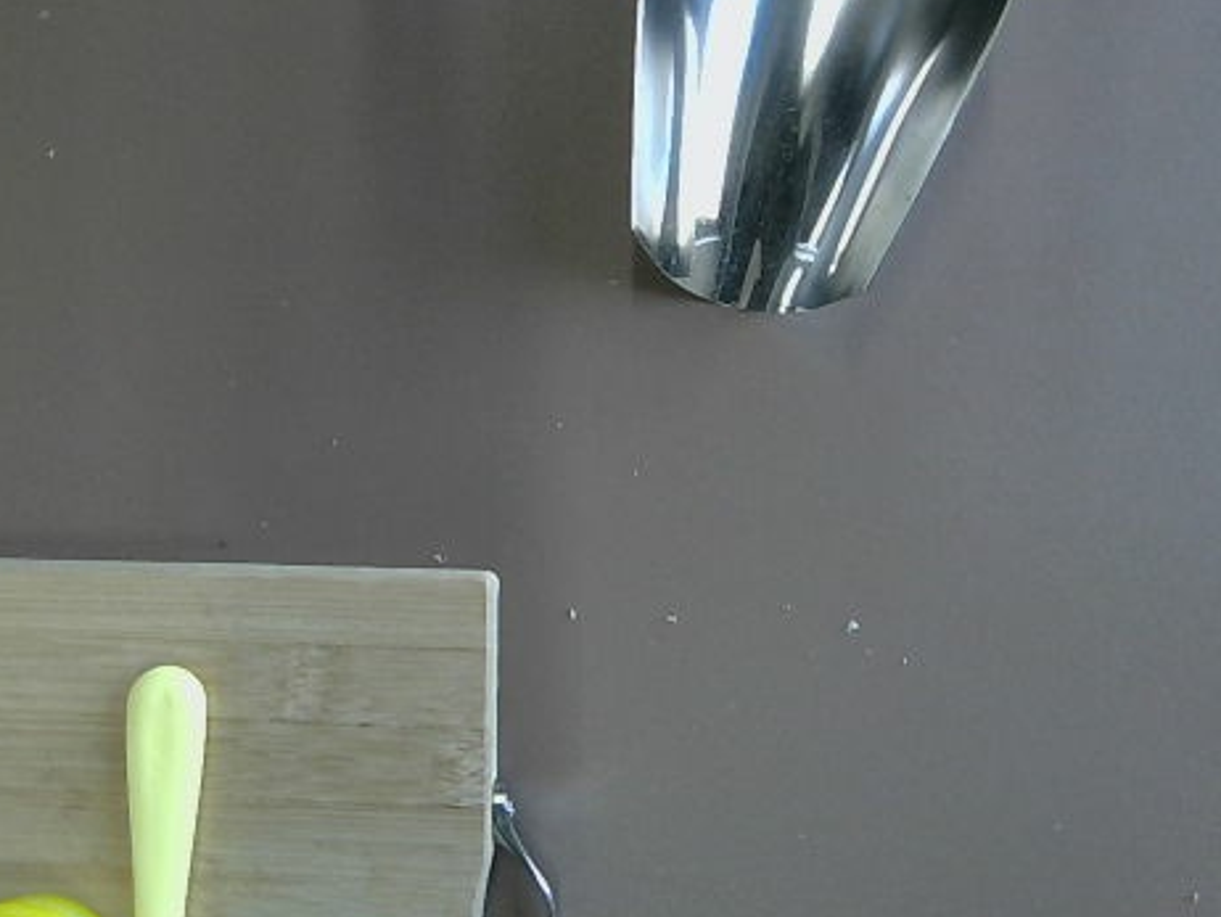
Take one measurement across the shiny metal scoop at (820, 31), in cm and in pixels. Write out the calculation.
True size ≈ 9.0 cm
Opposite edges: (641, 17), (986, 45)
Apparent size = √((986 − 641)² + (45 − 17)²) = 346 px
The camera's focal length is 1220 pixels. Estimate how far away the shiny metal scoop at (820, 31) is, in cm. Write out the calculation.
Distance = focal length × true size / apparent size = 1220 × 9.0 / 346 = 31.7 cm
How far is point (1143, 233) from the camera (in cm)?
34.5
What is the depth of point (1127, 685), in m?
0.344
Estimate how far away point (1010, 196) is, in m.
0.348
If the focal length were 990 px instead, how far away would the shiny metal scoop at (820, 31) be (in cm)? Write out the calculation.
Distance = focal length × true size / apparent size = 990 × 9.0 / 346 = 25.8 cm
